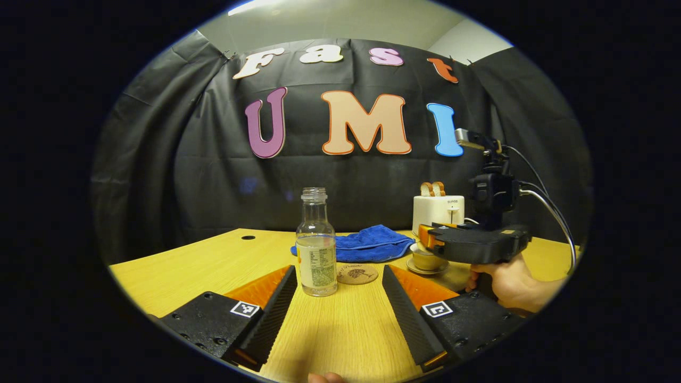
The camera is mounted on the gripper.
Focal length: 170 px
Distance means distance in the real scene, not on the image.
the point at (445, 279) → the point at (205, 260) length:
23.3 in
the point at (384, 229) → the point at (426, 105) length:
25.6 in
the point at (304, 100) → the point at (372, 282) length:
30.2 in
